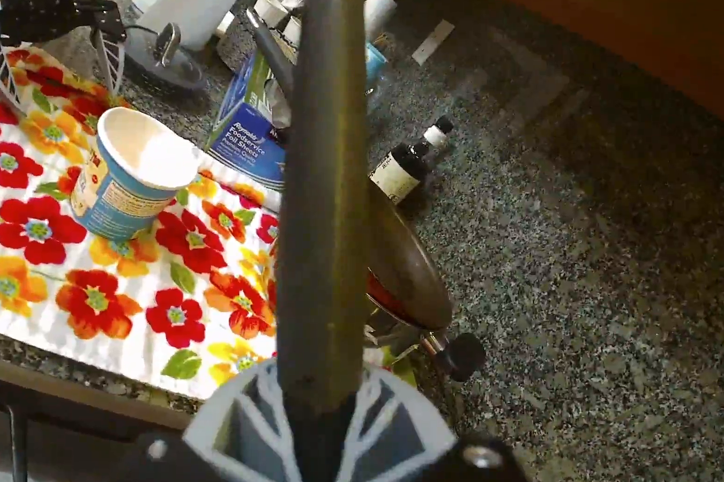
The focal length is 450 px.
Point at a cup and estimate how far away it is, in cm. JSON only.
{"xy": [124, 171], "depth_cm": 33.6}
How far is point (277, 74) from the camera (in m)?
0.471
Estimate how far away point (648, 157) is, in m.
0.486
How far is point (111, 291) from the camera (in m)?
0.347
